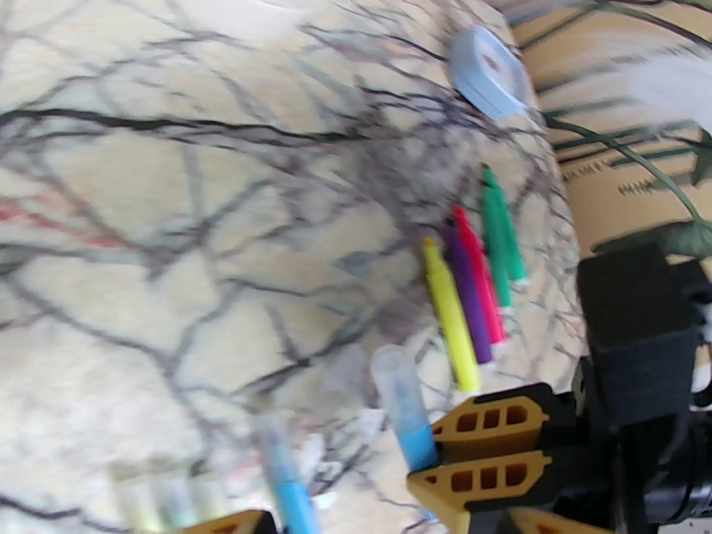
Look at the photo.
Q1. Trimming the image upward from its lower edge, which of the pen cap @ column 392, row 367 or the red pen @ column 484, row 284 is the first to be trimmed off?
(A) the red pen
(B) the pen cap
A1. (B) the pen cap

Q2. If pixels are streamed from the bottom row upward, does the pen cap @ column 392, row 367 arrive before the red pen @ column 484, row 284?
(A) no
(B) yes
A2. (B) yes

